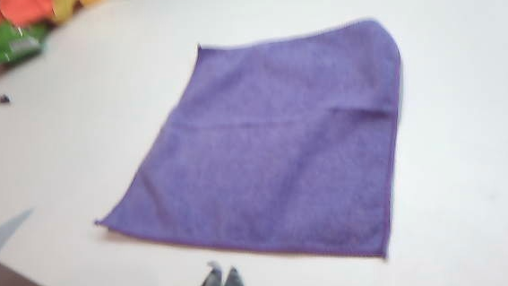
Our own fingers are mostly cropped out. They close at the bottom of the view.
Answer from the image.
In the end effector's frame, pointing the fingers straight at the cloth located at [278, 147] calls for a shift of 1.8cm to the right and 17.2cm down.
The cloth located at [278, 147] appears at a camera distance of 42.7cm.
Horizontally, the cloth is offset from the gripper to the right.
